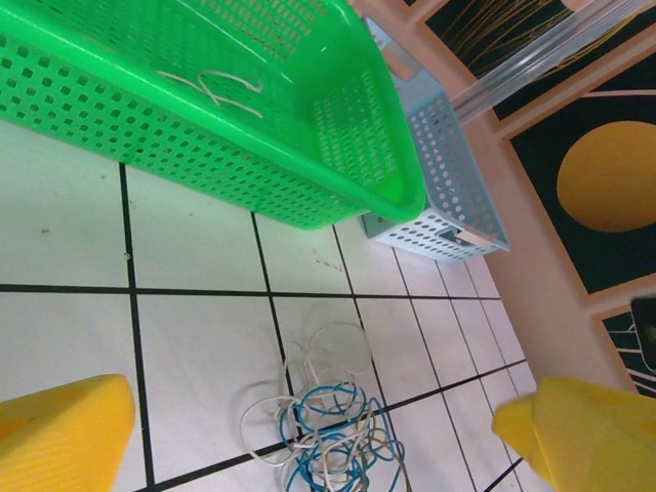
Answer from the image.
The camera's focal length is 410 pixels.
Query: Where does the green basket at x=204, y=114 sit laterally compared with the fingertips? In inches, please. Digits only. Positive means right.
Result: -2.2
Query: If we only count the gripper's forward direction, how far is the green basket at x=204, y=114 from the fingertips? In inches, please. Digits only.
Result: 4.8
